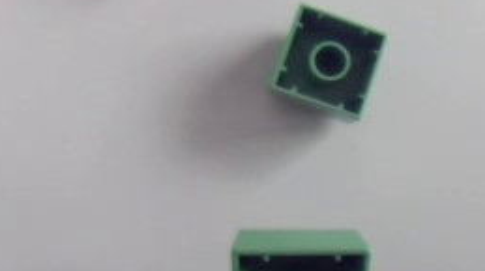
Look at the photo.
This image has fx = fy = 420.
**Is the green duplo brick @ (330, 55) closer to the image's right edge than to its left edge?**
yes

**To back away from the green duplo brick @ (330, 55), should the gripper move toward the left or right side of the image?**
left

